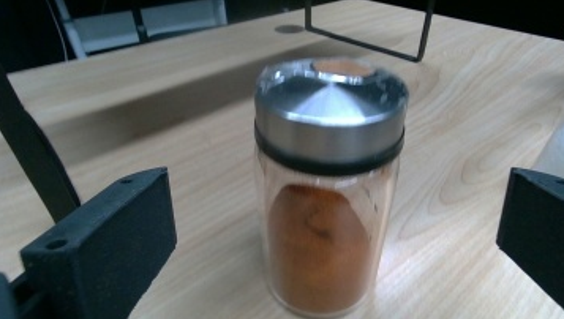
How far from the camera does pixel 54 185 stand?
7.67 inches

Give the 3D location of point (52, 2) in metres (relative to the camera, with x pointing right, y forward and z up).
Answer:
(-0.953, 1.478, 0.656)

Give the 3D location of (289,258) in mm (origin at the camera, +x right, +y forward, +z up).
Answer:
(3, 128, -37)

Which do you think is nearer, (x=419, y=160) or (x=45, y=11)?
(x=419, y=160)

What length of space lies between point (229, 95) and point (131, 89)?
0.099 m

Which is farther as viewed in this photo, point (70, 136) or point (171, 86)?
point (171, 86)

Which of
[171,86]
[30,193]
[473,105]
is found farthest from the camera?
[171,86]

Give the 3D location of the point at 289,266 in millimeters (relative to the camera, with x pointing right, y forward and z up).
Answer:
(3, 130, -40)

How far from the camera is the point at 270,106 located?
10.3 centimetres

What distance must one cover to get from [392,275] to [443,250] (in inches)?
1.28

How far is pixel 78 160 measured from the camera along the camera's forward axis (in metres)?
0.241

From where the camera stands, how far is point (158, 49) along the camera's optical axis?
0.441m

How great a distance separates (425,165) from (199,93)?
211 millimetres

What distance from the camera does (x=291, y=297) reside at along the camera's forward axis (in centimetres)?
14.0

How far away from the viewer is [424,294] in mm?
149

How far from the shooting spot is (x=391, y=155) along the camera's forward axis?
10.7cm

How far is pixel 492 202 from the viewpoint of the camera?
0.195 metres

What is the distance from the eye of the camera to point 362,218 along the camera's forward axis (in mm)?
116

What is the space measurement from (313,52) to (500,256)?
1.052 ft

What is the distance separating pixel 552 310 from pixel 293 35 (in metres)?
0.433

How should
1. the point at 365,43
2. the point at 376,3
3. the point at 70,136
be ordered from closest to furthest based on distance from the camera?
the point at 70,136 → the point at 365,43 → the point at 376,3

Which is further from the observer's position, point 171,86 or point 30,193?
point 171,86

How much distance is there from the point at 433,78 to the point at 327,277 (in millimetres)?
292
